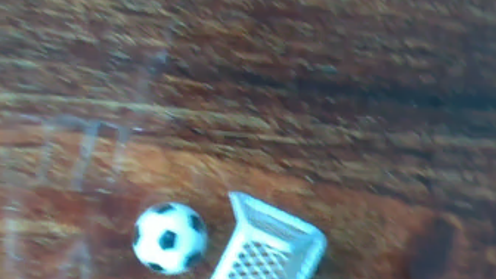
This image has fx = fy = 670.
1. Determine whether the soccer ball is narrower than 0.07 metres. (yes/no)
Yes
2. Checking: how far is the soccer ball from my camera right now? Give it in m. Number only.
0.327
